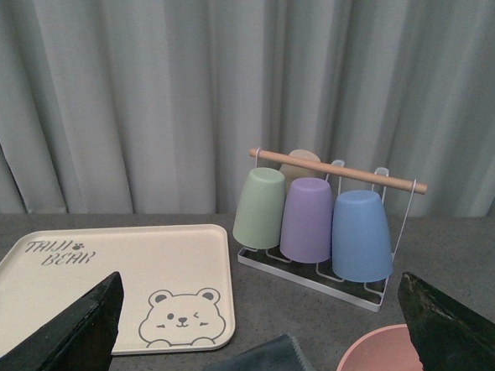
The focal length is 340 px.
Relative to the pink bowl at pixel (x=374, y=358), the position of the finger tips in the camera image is higher.
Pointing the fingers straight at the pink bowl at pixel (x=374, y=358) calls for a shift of 139 mm right and 228 mm down.
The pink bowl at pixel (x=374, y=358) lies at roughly 330 mm from the camera.
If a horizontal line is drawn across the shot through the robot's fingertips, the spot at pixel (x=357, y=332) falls below it.
